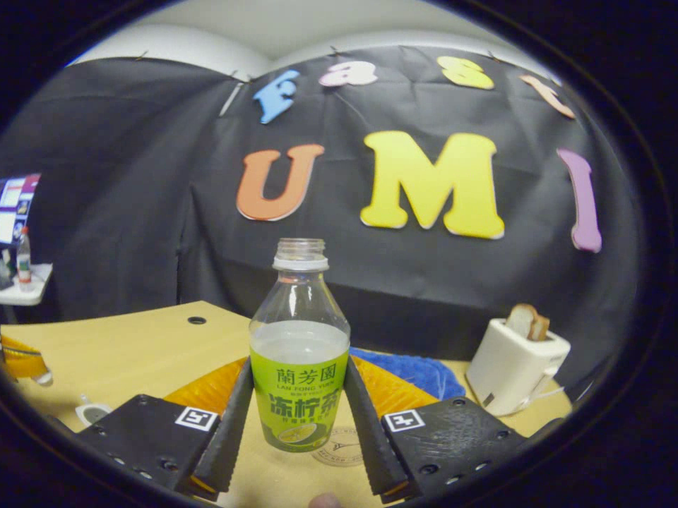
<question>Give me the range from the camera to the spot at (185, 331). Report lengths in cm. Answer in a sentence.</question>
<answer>The camera sees the spot at (185, 331) at a depth of 44.6 cm.</answer>
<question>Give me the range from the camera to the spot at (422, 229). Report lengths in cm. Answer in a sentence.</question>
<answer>The camera sees the spot at (422, 229) at a depth of 50.9 cm.</answer>
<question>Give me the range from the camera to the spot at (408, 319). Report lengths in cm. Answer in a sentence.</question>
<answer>The camera sees the spot at (408, 319) at a depth of 50.4 cm.</answer>
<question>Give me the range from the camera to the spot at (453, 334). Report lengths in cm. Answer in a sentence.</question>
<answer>The camera sees the spot at (453, 334) at a depth of 46.3 cm.</answer>
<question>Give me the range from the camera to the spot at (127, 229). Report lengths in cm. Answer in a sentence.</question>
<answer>The camera sees the spot at (127, 229) at a depth of 60.7 cm.</answer>
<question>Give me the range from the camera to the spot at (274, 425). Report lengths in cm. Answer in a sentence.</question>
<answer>The camera sees the spot at (274, 425) at a depth of 10.4 cm.</answer>
